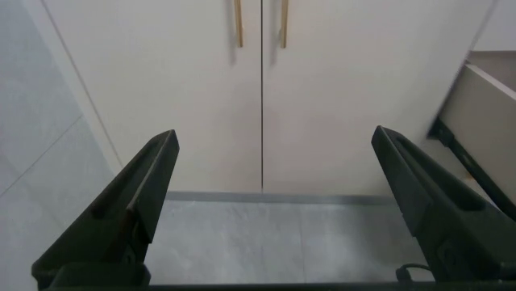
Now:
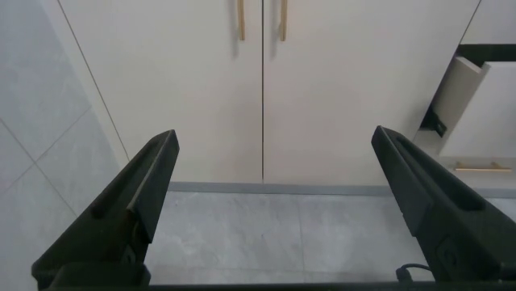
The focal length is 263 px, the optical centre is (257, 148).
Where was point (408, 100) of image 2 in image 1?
[414, 109]
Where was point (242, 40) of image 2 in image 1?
[240, 46]
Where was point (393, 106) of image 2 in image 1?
[399, 114]
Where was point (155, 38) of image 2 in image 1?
[149, 44]
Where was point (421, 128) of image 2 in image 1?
[429, 137]
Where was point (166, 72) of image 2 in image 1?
[161, 79]
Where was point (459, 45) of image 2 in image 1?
[471, 52]
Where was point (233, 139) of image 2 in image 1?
[231, 148]
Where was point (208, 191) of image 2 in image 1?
[206, 199]
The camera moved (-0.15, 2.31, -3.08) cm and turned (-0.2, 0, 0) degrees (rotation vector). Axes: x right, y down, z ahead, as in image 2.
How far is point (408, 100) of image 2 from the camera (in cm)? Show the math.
Same point in image 1: (414, 109)
Lens distortion: small
Without the rotation = (414, 109) rotated by (0.2, 0, 0) degrees = (414, 108)
Parallax in y = 108 - 100 = 8 px, too small to triangulate
Estimated depth ≈ 66.0 cm
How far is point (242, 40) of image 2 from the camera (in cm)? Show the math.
Same point in image 1: (240, 46)
Lens distortion: small
Without the rotation = (240, 46) rotated by (0.2, 0, 0) degrees = (240, 45)
Parallax in y = 45 - 40 = 5 px, too small to triangulate
Estimated depth ≈ 55.2 cm
